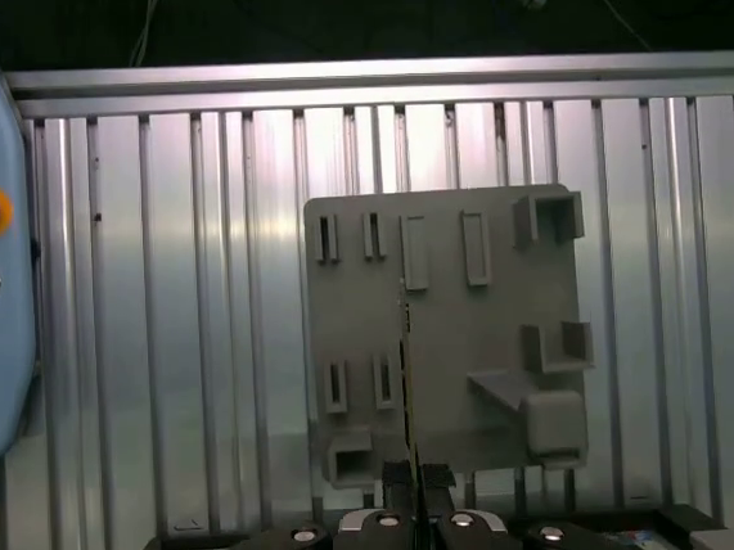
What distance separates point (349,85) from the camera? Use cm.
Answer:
roughly 40.8 cm
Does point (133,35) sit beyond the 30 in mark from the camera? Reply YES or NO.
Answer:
YES
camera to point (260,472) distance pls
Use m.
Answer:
roughly 0.387 m
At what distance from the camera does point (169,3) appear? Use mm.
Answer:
roughly 1236 mm
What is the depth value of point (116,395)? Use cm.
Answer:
roughly 38.8 cm
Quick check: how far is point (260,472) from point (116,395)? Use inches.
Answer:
roughly 4.9 in
